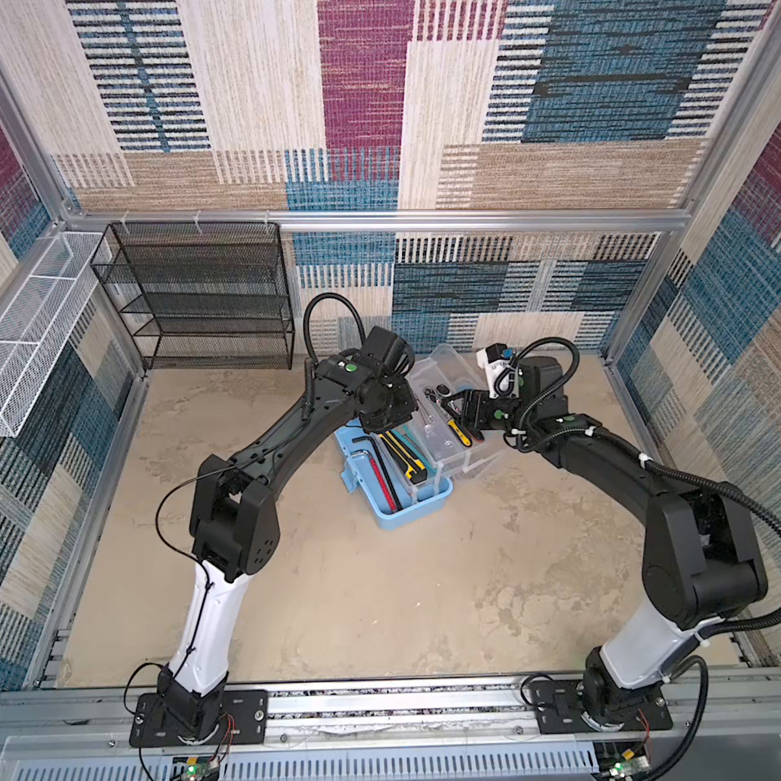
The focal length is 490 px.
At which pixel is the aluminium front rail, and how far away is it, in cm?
(458, 714), 76.3 cm
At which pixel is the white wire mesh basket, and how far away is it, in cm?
(61, 281), 89.4 cm
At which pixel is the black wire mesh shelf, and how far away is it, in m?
(193, 295), 1.126 m
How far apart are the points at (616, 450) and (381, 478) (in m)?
0.494
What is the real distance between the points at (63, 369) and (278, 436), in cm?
61.5
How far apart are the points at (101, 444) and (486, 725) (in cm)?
92.9
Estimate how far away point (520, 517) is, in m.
0.964
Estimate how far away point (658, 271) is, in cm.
106.9
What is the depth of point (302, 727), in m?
0.739
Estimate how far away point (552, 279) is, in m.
1.119
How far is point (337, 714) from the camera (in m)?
0.764
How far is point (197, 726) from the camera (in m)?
0.661
